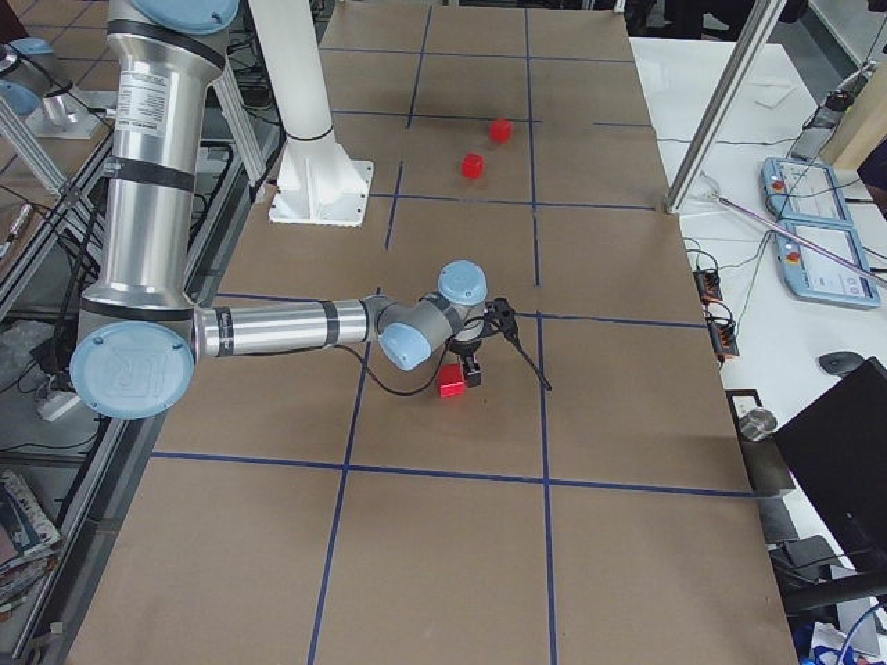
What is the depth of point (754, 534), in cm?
95.3
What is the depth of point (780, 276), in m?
1.437
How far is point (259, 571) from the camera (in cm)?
91.2
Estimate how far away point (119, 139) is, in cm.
55.1
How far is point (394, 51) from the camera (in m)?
1.953
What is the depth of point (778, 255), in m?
1.479
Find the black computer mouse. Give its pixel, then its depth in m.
(840, 363), 1.258 m
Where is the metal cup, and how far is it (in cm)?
(757, 424), 108.5 cm
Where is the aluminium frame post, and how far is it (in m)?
(761, 21), 1.017 m
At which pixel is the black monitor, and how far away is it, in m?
(836, 449), 0.858 m
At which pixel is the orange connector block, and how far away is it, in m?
(707, 279), 1.386 m
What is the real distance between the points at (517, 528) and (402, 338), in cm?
45.0
